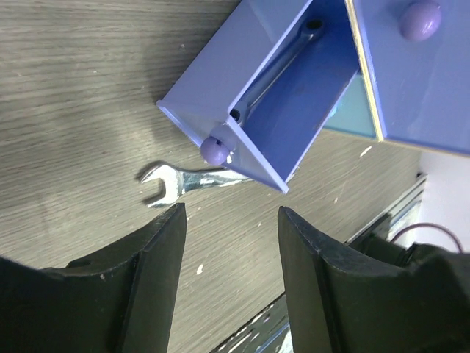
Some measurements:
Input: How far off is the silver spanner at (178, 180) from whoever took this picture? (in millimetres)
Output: 219 mm
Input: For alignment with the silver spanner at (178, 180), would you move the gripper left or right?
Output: left
